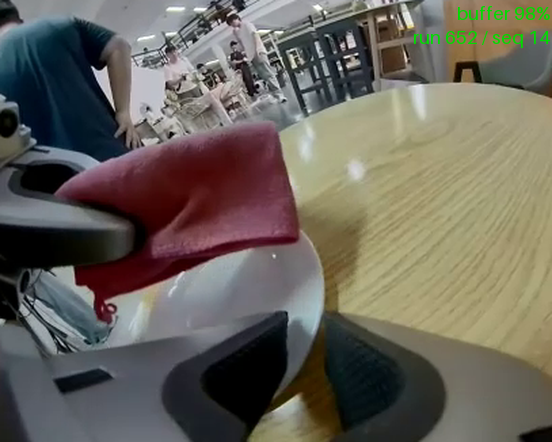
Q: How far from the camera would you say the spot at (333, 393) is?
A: 84 mm
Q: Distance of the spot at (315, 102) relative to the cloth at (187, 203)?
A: 2641 mm
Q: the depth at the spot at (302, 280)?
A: 126 mm
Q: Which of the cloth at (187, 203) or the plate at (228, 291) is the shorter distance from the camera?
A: the cloth
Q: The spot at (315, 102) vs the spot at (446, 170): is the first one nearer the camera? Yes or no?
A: no
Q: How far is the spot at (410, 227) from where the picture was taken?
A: 121 mm
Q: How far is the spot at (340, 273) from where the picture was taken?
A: 126 mm
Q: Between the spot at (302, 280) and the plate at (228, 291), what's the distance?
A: 64 mm
